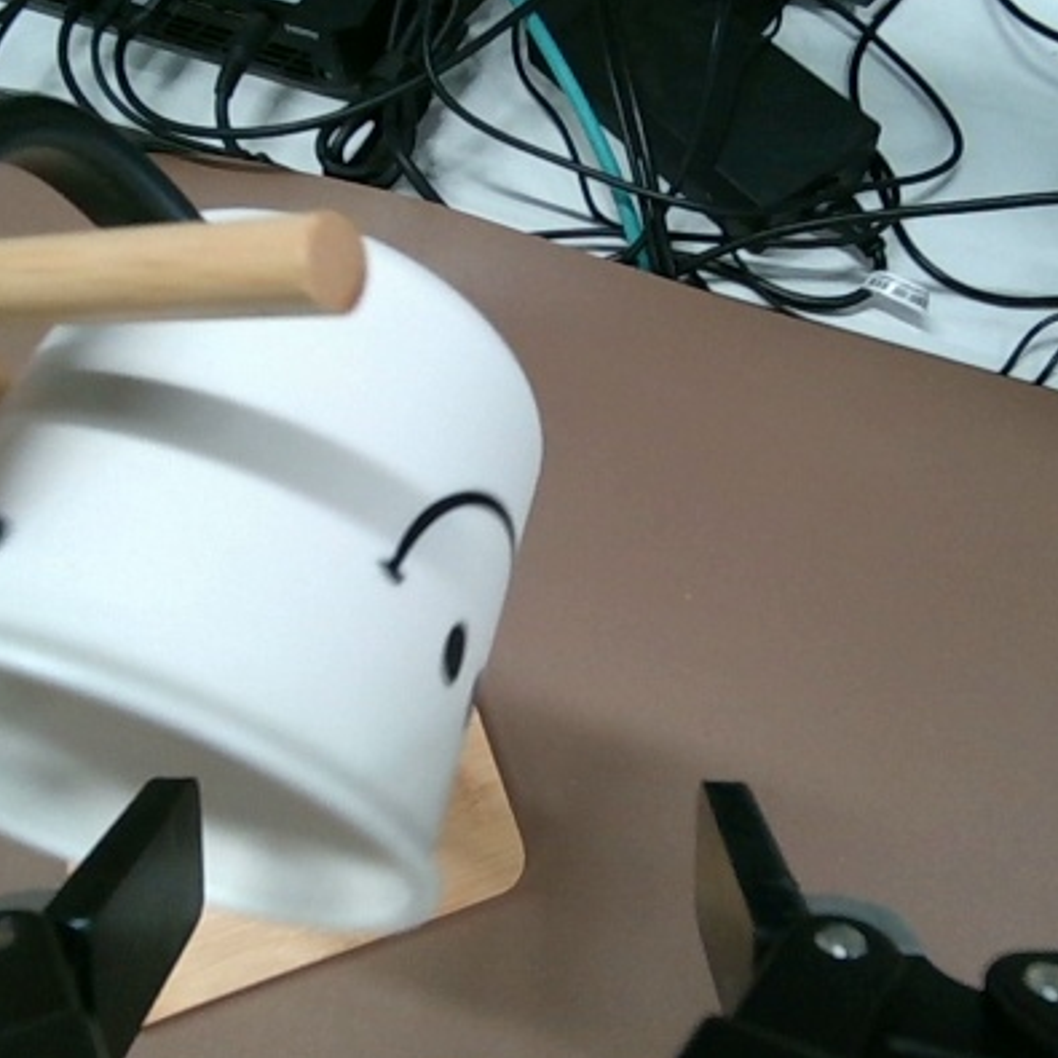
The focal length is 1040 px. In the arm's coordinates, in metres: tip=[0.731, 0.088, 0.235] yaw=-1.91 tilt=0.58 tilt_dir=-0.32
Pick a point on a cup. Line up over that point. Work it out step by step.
Cup: pixel (212, 609)
Going straight down, the gripper lands at: (446, 854)
Gap right in the image ≈ -0.022 m
Gap up in the image ≈ 0.018 m
Image right, in the arm's axes = (cos(yaw), sin(yaw)) = (cos(-1.91), sin(-1.91)) = (-0.333, -0.943)
Image up, in the arm's axes = (-sin(yaw), cos(yaw)) = (0.943, -0.333)
Move = gap right × image right + gap up × image up = -0.022 × (-0.333, -0.943) + 0.018 × (0.943, -0.333) = (0.024, 0.015) m
Goal = tip + move = (0.731, 0.088) + (0.024, 0.015) = (0.755, 0.103) m
Length of the move = √(0.024² + 0.015²) = 0.028 m
Lined up already (within 0.02 m)? 0.028 ≥ 0.02, so no
